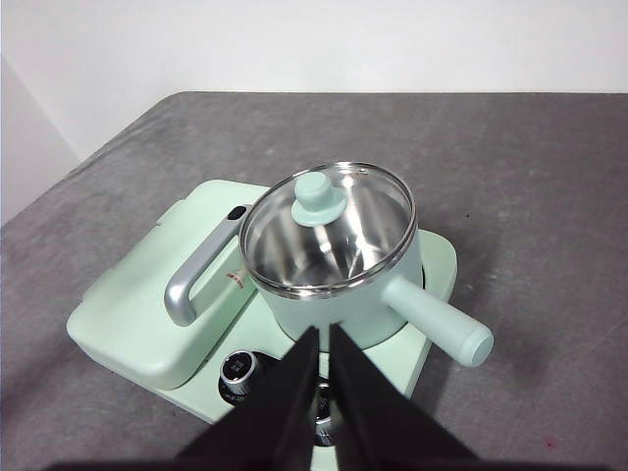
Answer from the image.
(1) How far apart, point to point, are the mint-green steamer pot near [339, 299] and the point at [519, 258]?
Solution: 9.6 inches
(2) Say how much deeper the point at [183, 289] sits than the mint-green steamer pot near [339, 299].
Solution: 2.5 inches
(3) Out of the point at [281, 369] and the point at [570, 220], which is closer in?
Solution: The point at [281, 369]
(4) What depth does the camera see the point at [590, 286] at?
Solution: 17.1 inches
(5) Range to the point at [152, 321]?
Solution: 16.7 inches
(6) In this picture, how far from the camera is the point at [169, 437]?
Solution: 17.1 inches
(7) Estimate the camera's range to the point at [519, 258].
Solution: 18.8 inches
